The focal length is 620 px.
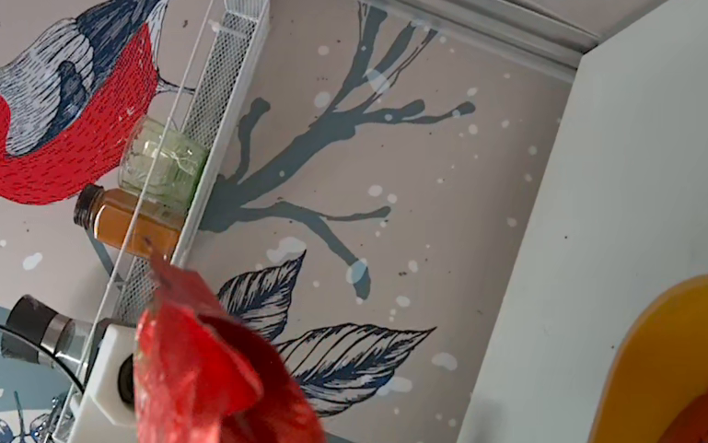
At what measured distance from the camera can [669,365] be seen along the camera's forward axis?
1.157ft

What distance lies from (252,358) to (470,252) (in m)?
0.67

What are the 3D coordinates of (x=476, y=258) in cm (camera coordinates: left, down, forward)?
(-12.8, 4.1, 74.0)

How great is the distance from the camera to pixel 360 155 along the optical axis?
726 millimetres

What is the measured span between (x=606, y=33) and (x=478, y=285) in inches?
10.90

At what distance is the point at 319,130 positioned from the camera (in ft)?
2.36

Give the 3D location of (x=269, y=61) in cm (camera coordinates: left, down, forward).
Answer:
(10.1, -16.9, 71.5)

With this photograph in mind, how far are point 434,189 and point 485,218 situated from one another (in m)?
0.07

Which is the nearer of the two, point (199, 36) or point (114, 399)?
point (114, 399)

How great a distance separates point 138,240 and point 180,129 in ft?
0.49

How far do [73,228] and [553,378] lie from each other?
491 millimetres

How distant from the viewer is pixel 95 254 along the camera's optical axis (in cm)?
64.8

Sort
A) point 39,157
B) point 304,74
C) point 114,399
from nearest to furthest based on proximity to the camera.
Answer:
point 114,399
point 39,157
point 304,74

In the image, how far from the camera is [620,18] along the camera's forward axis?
2.326 feet

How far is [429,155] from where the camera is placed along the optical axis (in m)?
0.74

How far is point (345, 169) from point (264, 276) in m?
0.14

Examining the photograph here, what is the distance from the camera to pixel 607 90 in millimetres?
636

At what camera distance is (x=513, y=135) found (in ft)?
2.50

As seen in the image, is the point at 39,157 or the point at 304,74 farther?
the point at 304,74

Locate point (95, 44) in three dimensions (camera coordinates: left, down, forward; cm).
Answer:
(29.3, -18.7, 66.7)

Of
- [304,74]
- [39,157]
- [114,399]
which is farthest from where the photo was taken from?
[304,74]

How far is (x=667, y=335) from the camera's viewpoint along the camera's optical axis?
34.7 centimetres

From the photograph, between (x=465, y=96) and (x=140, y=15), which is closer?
(x=140, y=15)
